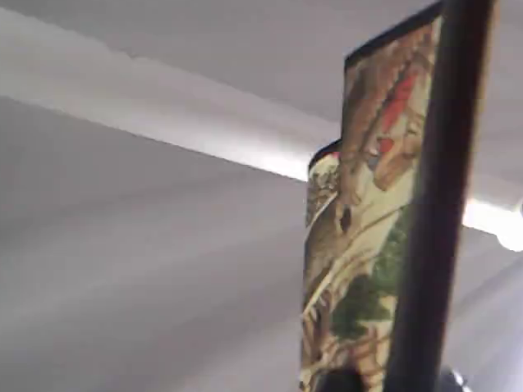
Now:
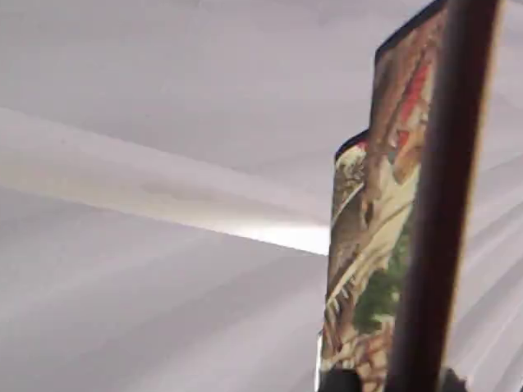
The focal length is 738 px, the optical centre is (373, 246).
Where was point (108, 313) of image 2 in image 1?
[186, 295]
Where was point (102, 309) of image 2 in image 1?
[180, 291]
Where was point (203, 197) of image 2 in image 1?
hidden
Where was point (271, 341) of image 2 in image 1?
hidden
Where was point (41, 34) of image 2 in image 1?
[141, 20]
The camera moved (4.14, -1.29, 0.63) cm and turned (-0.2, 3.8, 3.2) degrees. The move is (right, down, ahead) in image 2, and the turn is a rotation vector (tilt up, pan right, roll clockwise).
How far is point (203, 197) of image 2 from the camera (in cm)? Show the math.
Match in image 1: hidden, so can't triangulate
Depth ~ 29.4 cm
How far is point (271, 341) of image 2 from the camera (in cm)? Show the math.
Match in image 1: hidden, so can't triangulate
Depth ~ 126.2 cm
